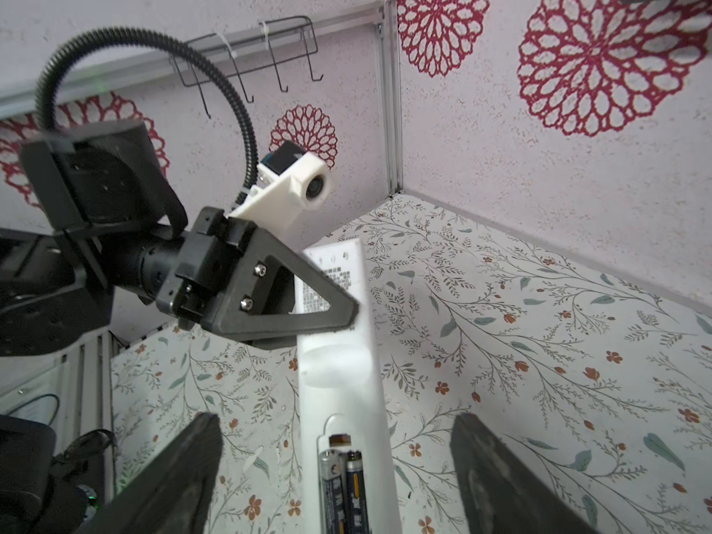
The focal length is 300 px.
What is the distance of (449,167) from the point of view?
0.694m

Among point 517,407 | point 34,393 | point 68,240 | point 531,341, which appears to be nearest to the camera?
point 68,240

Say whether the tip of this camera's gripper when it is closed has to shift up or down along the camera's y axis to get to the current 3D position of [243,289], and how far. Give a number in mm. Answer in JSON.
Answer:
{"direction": "up", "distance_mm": 35}

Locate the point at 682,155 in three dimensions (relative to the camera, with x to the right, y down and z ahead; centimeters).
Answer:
(41.8, -13.5, 40.7)

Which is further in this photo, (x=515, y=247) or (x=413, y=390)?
(x=515, y=247)

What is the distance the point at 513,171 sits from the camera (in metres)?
0.584

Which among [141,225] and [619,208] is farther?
[619,208]

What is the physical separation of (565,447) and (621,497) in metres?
0.049

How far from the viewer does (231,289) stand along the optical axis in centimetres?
17.5

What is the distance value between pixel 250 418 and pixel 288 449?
0.225 ft

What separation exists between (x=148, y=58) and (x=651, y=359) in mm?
762

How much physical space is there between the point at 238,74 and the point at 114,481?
22.23 inches

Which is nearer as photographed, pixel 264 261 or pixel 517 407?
pixel 264 261

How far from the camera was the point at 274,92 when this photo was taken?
555mm

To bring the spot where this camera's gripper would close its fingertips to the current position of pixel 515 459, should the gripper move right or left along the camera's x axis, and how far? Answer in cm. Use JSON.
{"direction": "right", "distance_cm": 4.6}

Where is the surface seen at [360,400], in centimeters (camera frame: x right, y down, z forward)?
(0.2, 6.7, 16.3)

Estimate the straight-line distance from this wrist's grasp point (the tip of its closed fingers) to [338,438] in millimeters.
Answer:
73

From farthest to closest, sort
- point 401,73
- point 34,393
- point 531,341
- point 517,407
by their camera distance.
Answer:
point 401,73, point 34,393, point 531,341, point 517,407

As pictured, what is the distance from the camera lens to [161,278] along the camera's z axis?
0.195 m

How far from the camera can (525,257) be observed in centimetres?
54.2

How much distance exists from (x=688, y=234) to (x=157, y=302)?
0.635 metres

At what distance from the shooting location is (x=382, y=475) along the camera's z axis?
0.500 ft

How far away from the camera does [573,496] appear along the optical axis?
299 mm

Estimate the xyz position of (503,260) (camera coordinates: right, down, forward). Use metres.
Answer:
(0.258, -0.012, 0.545)

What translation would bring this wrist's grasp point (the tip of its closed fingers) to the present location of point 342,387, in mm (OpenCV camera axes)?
(-1, 14, 71)

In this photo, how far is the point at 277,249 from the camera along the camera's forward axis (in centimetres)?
18.5

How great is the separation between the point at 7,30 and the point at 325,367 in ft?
1.801
